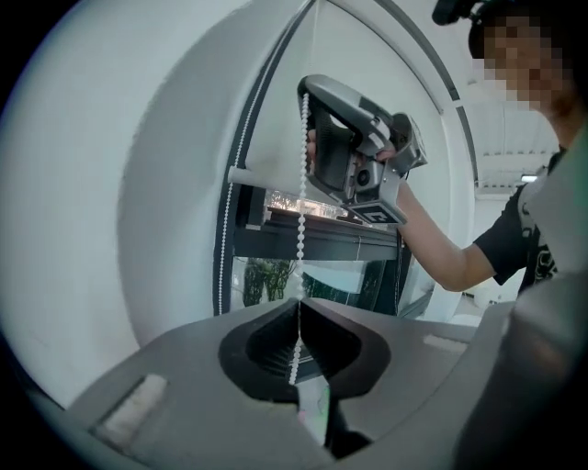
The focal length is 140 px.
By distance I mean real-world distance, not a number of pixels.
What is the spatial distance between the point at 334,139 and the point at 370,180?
0.196 ft

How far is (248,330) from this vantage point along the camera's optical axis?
57mm

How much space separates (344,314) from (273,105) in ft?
1.099

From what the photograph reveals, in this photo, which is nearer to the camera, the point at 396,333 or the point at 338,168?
the point at 396,333

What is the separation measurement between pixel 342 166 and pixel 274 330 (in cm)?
15.7

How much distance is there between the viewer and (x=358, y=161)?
0.133 meters

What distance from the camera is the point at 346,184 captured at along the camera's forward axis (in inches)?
5.47

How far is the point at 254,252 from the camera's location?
322 millimetres

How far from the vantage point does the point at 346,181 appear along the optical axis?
139mm

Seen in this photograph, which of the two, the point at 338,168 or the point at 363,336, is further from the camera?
the point at 338,168

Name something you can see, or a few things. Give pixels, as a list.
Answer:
- chain (302, 184)

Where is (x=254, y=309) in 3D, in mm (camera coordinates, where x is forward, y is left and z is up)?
(81, 26, -50)

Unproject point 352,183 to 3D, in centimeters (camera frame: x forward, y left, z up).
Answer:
(13.9, -6.2, 5.4)

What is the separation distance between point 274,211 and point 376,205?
0.242 m

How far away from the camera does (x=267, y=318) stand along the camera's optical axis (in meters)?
0.072

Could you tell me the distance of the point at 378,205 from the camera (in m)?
0.123

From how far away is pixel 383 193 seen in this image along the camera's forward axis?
0.114 metres

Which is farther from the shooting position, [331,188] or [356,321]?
[331,188]
